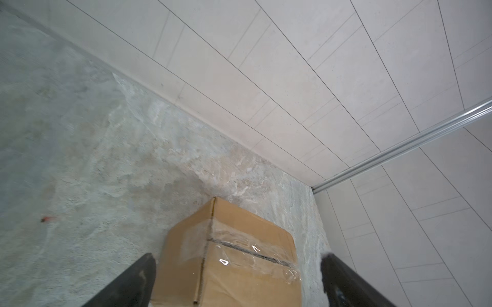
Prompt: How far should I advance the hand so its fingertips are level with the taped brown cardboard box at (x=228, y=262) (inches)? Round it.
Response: 3

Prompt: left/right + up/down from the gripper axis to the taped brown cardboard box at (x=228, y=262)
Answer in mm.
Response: left: 10, down: 114

